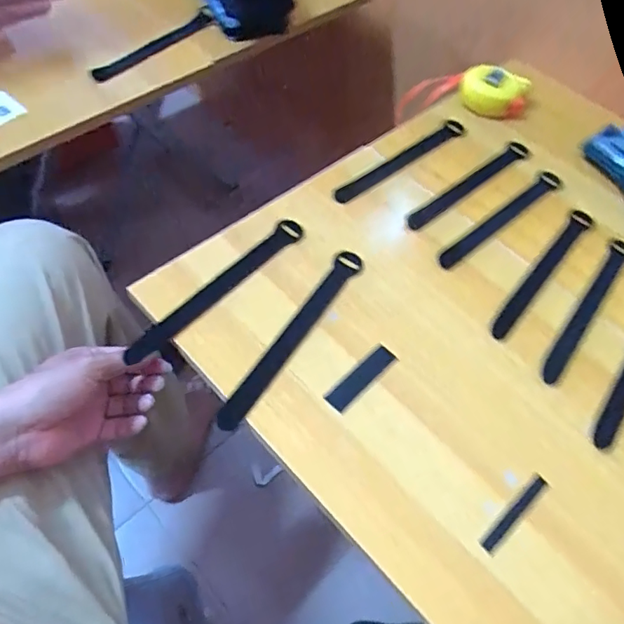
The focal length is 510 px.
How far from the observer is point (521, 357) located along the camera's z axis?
0.429 meters

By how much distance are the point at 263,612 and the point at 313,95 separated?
82.3 cm

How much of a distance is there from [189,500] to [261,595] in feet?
0.599

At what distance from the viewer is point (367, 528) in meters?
0.354

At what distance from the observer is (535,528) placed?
356 millimetres

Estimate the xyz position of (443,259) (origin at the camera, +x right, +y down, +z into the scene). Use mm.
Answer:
(124, -49, 482)

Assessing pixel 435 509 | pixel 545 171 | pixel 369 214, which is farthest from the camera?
pixel 545 171

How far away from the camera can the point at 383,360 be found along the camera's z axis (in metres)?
0.421

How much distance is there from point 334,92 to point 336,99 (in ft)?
0.055

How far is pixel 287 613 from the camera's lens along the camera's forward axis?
0.761 m

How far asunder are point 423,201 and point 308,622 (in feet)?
2.044

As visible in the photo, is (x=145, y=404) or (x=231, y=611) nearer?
(x=145, y=404)

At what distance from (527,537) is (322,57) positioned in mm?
736

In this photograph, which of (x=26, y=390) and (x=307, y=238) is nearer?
(x=26, y=390)

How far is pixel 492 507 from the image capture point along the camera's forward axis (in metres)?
0.362

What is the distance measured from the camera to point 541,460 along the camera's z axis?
1.252 feet

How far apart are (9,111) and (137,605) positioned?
0.546 metres

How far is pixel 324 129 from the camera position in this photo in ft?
3.126

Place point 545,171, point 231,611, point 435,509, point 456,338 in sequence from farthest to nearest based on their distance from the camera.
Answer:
point 231,611, point 545,171, point 456,338, point 435,509

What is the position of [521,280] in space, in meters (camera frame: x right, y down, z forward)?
(0.195, -0.029, 0.477)

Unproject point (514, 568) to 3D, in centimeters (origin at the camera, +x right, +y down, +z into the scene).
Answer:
(13.5, 17.1, 34.1)

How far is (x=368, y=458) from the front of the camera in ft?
1.227

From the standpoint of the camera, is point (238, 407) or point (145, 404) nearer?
point (238, 407)
